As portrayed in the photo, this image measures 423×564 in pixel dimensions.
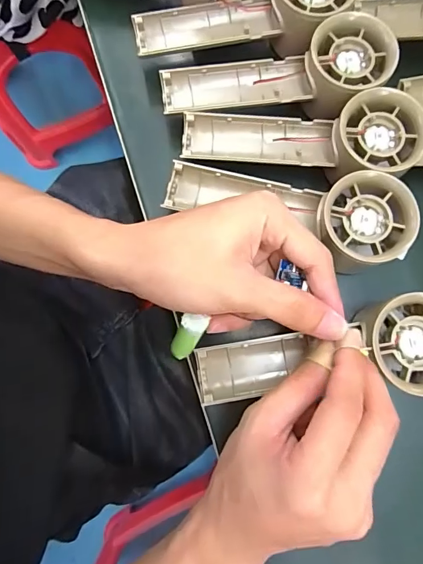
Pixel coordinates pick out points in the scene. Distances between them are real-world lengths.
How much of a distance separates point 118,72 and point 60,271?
0.565 feet

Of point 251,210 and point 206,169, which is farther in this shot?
point 206,169

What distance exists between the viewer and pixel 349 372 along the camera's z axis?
0.19 metres

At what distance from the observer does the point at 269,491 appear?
0.19 meters

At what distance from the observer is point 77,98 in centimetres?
118.4

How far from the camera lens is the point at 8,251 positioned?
255 mm

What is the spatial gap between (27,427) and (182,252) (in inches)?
8.02

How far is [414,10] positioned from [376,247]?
19.2 centimetres

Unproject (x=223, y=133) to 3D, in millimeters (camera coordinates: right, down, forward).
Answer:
(9, -105, 275)

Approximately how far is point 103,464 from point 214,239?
0.944 ft

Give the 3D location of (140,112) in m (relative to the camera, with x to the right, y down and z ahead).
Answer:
(-0.055, -0.137, 0.319)

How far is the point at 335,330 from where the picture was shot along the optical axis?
0.21 meters

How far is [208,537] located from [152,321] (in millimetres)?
300

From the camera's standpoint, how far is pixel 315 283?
210 mm

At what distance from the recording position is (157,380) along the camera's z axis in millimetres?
441

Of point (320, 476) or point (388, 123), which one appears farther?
point (388, 123)

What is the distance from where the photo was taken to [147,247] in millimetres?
201

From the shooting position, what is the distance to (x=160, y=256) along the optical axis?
0.644 feet

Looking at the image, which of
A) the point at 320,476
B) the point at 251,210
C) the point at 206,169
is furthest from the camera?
the point at 206,169

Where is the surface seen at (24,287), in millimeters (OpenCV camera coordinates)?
(-172, 3, 391)

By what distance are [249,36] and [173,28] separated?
0.06m

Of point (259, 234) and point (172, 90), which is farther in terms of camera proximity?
point (172, 90)

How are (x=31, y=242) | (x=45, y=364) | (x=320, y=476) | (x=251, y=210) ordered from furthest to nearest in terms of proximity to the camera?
(x=45, y=364) → (x=31, y=242) → (x=251, y=210) → (x=320, y=476)
